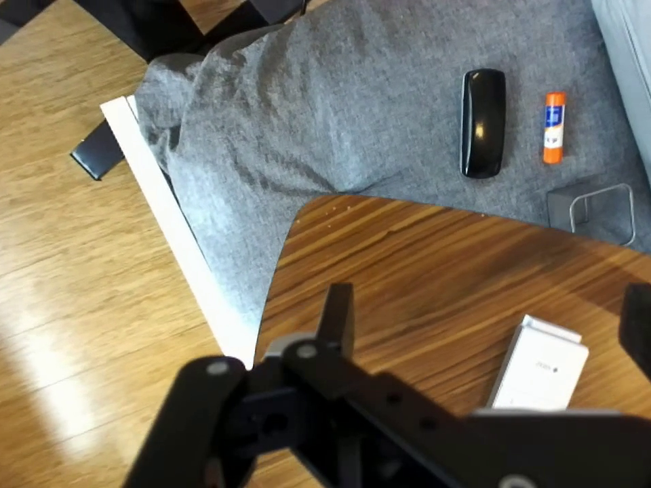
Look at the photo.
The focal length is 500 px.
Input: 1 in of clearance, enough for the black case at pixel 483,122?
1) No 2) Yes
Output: 1)
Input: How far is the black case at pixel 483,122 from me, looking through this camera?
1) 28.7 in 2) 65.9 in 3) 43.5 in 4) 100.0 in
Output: 1)
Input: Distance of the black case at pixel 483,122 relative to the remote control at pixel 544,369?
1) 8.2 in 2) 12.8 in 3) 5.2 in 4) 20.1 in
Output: 4)
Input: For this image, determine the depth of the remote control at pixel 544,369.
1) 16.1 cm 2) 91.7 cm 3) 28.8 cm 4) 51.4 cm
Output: 3)
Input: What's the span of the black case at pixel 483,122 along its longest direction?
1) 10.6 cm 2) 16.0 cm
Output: 2)
